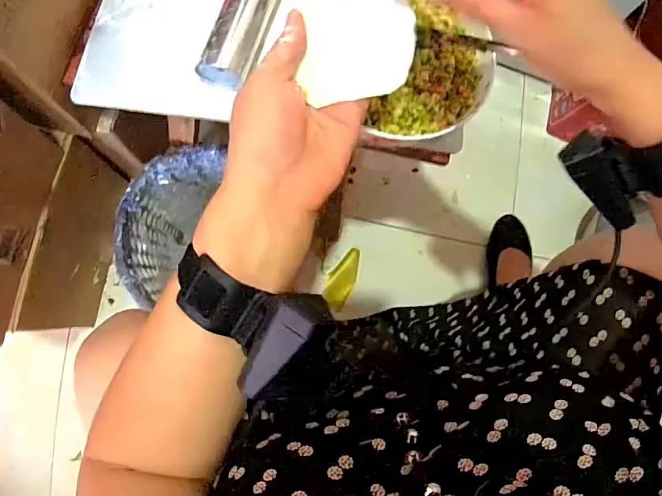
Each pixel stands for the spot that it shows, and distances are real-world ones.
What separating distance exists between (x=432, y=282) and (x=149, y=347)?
671 millimetres

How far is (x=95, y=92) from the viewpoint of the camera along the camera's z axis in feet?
1.413

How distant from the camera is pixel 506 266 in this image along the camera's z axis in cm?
86.5

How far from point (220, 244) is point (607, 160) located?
241 mm

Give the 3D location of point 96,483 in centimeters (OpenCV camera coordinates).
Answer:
(-14.9, 15.7, 25.9)

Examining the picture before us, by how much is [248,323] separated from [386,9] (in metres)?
0.221

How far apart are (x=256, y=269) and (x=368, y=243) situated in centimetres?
62.0

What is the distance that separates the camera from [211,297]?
268 millimetres

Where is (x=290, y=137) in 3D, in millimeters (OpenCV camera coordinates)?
(-24, -63, 272)

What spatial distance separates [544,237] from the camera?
35.18 inches

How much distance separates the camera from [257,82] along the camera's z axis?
269 millimetres

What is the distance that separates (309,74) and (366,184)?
605 mm

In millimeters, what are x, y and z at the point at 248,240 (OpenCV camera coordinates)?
(-47, -4, 270)

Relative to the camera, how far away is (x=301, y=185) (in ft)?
0.904

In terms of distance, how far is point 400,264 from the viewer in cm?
88.3

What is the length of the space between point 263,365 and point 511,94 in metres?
0.905

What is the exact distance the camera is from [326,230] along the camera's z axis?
2.921 ft

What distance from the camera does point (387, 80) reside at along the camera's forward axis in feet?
0.976
